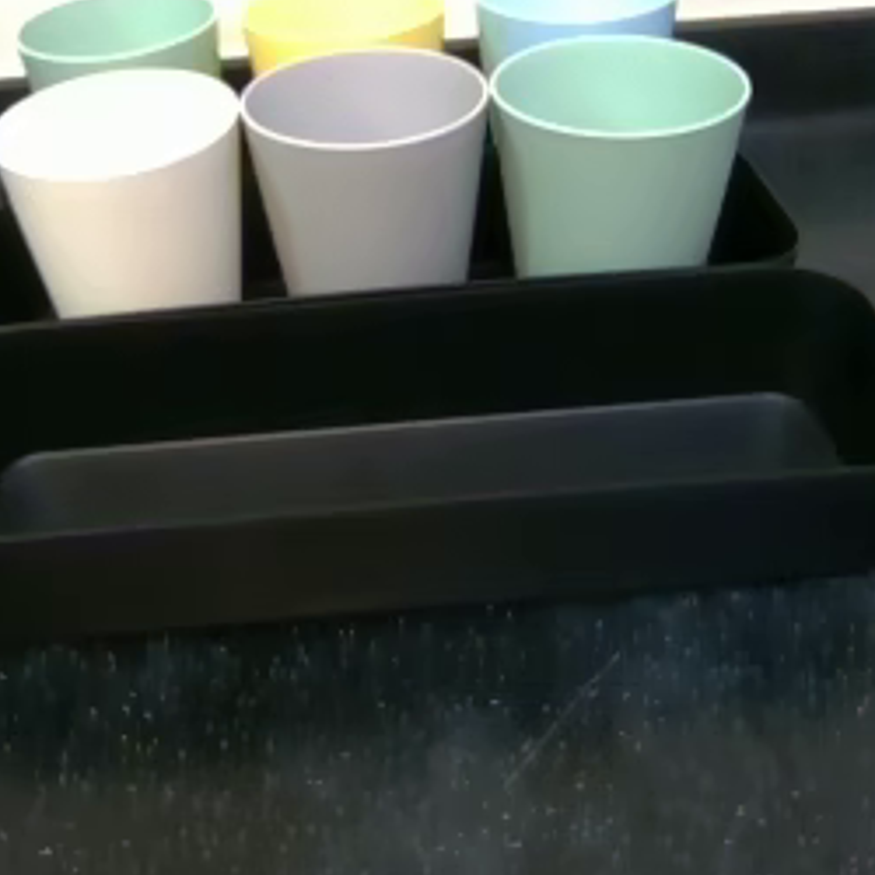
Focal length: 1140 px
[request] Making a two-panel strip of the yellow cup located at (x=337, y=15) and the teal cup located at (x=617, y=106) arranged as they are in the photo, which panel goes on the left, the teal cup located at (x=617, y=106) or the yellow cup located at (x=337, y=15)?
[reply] the yellow cup
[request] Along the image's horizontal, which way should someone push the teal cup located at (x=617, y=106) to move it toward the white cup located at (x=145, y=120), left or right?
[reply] left
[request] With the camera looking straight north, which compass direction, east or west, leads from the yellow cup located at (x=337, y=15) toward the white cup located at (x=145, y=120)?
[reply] west
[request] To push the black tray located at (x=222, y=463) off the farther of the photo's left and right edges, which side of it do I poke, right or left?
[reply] left
